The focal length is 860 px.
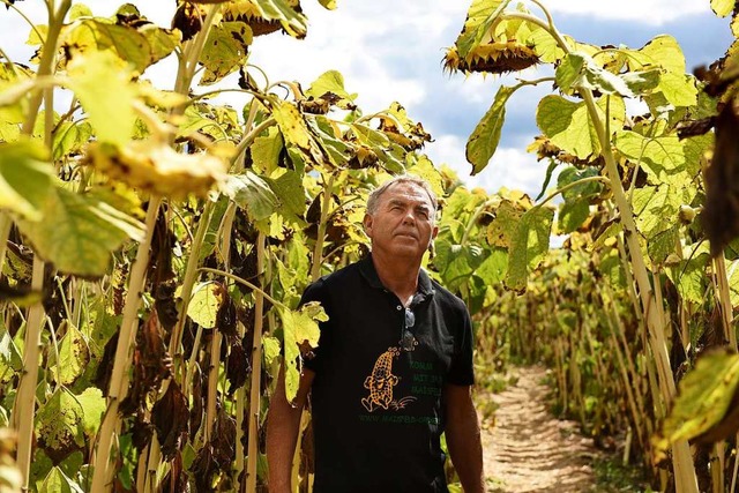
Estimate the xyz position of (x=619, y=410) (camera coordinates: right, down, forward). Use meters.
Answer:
(2.01, 1.32, 6.89)

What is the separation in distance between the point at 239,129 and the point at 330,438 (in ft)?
3.01

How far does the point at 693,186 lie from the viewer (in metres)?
2.19

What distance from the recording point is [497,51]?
6.88 ft

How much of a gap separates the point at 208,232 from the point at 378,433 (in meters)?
0.73

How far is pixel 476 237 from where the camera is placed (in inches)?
147

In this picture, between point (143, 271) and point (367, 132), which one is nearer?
point (143, 271)

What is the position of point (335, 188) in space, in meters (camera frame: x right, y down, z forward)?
(-0.11, -0.19, 2.80)

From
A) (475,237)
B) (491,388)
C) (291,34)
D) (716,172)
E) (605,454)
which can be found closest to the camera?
(716,172)

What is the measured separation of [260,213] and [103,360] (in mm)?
448

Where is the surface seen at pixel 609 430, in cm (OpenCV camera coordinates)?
(202, 155, 723)

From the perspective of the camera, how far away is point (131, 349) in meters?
1.59

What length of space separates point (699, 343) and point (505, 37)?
0.88 m

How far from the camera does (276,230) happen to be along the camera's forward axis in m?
2.23

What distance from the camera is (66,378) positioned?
1.77m

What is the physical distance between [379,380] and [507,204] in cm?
91

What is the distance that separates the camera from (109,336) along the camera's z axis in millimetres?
2158

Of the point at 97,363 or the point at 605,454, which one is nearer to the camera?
the point at 97,363

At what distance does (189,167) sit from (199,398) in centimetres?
160

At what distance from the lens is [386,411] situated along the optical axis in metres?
2.03

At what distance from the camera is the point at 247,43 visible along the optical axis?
1543 millimetres

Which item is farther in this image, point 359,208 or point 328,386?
point 359,208

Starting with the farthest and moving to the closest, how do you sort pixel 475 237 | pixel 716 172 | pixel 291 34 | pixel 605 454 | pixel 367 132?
pixel 605 454
pixel 475 237
pixel 367 132
pixel 291 34
pixel 716 172
